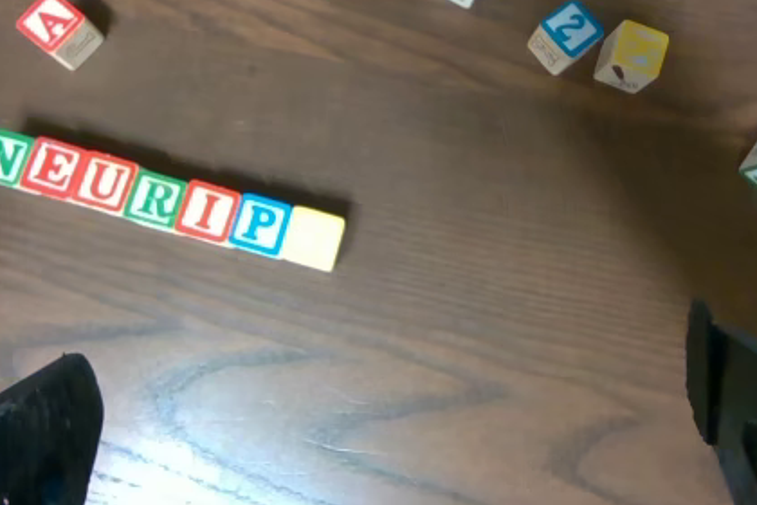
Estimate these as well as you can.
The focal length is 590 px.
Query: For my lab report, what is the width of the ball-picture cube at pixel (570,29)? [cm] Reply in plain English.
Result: Best guess: 4.0cm.
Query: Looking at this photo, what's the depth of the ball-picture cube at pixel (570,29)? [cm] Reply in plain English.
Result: About 35.5cm.
